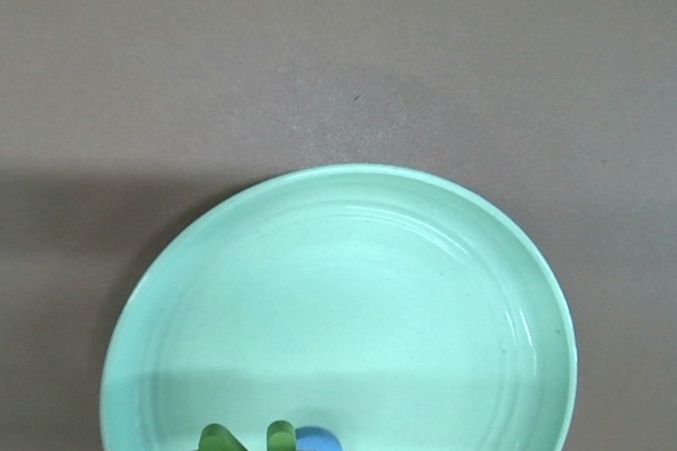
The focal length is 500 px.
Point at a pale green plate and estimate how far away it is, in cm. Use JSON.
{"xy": [365, 303], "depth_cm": 21.7}
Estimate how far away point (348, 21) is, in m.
0.193
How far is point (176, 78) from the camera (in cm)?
19.1
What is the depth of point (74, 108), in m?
0.190
